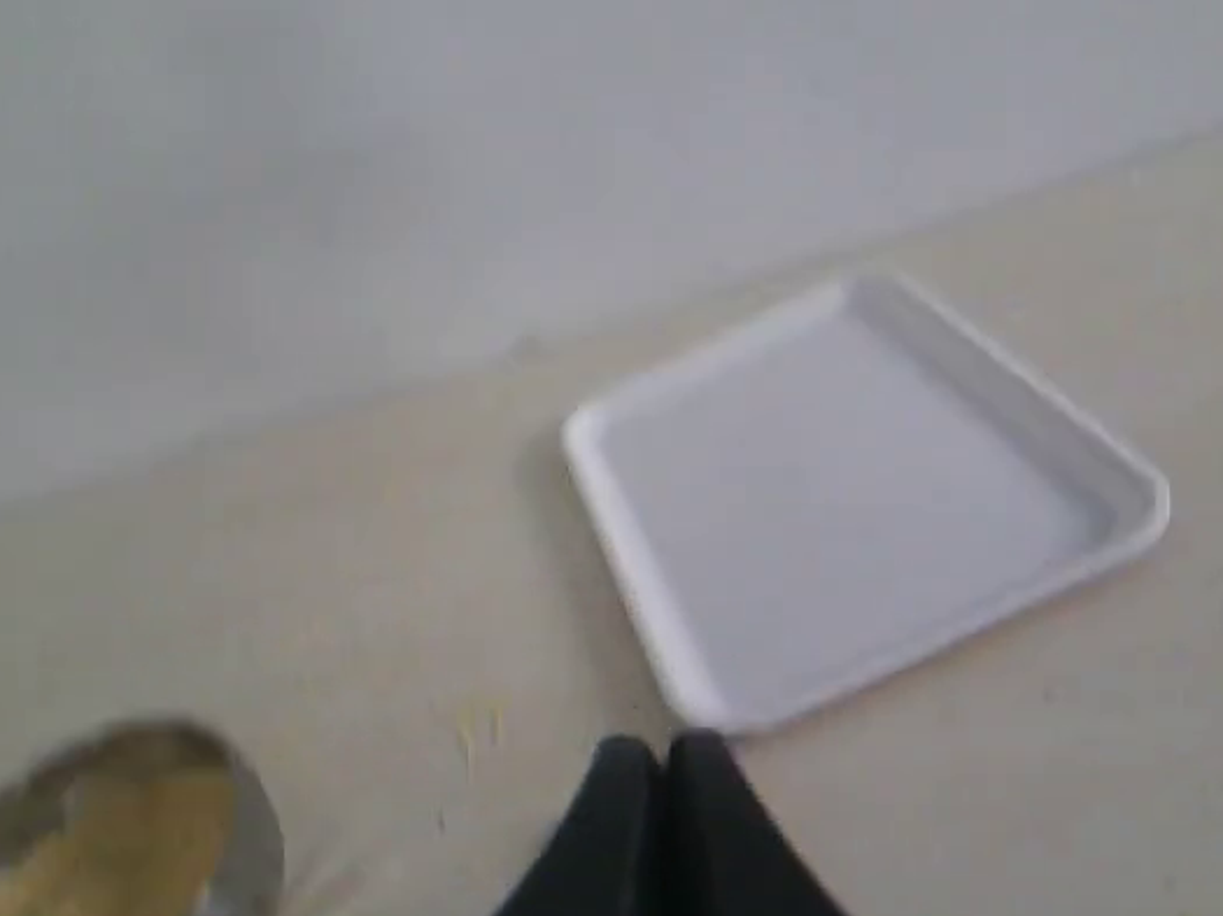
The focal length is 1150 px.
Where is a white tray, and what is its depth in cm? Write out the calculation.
Pixel: (835, 490)
Opposite edges: (621, 591), (1050, 387)
Apparent size = sqrt((1050 - 621)**2 + (591 - 387)**2) = 475 px
True size ~ 20.1 cm
Distance = focal length * true size / apparent size = 1150 * 20.1 / 475 = 48.7 cm
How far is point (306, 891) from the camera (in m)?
0.42
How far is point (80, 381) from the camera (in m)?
0.72
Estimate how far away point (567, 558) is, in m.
0.53
